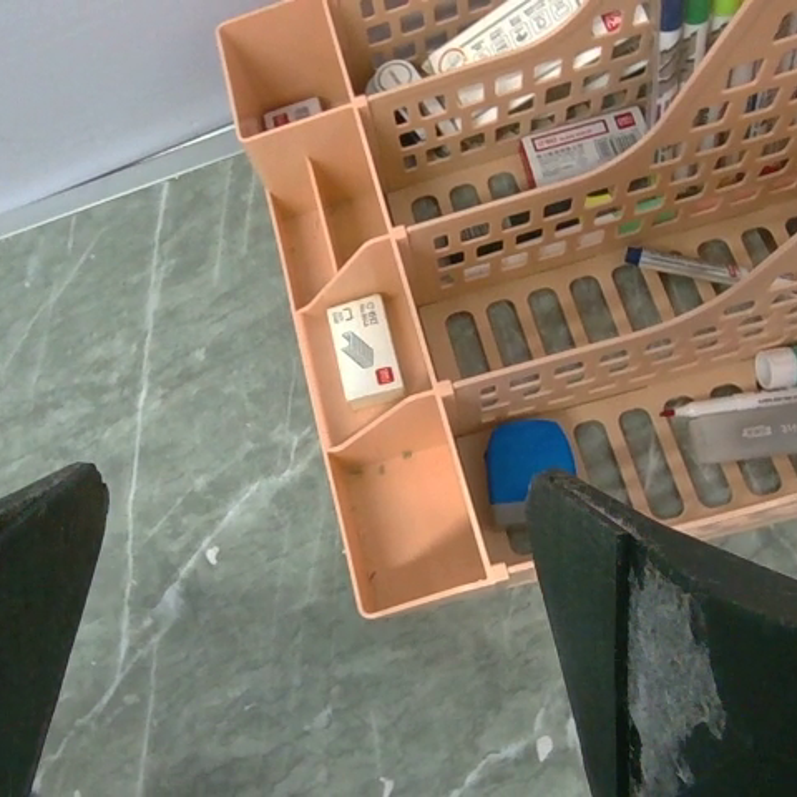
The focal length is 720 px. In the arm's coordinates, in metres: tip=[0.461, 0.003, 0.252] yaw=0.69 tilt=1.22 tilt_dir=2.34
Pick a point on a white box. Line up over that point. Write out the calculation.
White box: at (371, 372)
Where the gripper would land: (427, 586)
Offset right in the picture ≈ -0.020 m
Offset up in the picture ≈ 0.102 m
Picture right, in the arm's axes = (cos(yaw), sin(yaw)) = (cos(0.69), sin(0.69)) = (0.771, 0.637)
Picture up, in the arm's axes = (-sin(yaw), cos(yaw)) = (-0.637, 0.771)
Move = offset right × picture right + offset up × picture up = -0.020 × (0.771, 0.637) + 0.102 × (-0.637, 0.771) = (-0.080, 0.066) m
Target = tip + move = (0.461, 0.003) + (-0.080, 0.066) = (0.381, 0.069) m
Length of the move = √((-0.080)² + 0.066²) = 0.104 m
Lined up already (within 0.02 m)? 0.104 ≥ 0.02, so no
